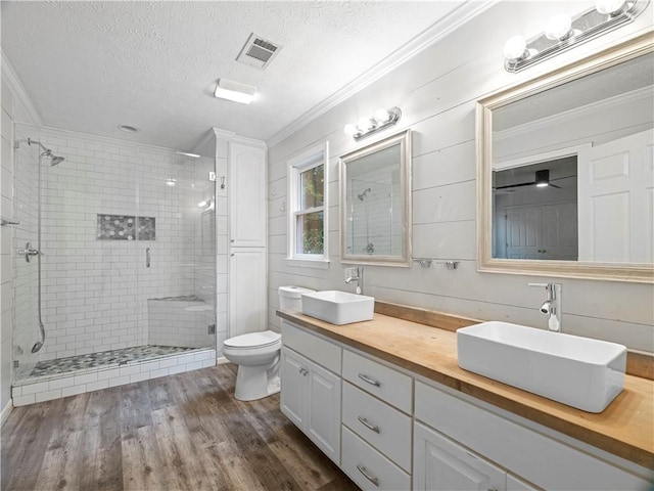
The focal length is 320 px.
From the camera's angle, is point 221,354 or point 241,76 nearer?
point 241,76

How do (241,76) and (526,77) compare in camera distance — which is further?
(241,76)

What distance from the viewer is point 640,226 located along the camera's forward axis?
1.12m

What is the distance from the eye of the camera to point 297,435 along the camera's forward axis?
2111 millimetres

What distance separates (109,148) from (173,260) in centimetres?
144

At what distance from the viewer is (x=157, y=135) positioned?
3.46 m

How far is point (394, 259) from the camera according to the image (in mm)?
2084

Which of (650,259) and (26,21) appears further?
(26,21)

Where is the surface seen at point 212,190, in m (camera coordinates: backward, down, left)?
(-3.47, -0.59, 1.25)

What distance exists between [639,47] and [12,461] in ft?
11.7

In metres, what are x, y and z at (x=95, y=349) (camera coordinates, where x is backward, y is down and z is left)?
(-3.50, 1.13, 2.53)

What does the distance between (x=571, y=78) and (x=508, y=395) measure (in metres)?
1.26

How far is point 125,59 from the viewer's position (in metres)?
2.08

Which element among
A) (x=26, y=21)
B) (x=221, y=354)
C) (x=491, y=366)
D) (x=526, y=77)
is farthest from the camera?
(x=221, y=354)

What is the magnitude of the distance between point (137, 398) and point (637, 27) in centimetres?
367

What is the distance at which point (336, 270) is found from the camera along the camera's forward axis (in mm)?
2621

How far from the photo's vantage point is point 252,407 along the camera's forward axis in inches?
97.4

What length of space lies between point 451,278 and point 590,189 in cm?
72

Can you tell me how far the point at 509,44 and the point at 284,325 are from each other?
6.47 feet

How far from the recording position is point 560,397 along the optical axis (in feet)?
2.97

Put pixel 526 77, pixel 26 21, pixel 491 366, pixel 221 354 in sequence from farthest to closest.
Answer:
pixel 221 354, pixel 26 21, pixel 526 77, pixel 491 366

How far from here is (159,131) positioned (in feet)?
11.0

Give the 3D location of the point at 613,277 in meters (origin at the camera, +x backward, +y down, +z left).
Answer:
(-1.18, 0.12, -1.06)
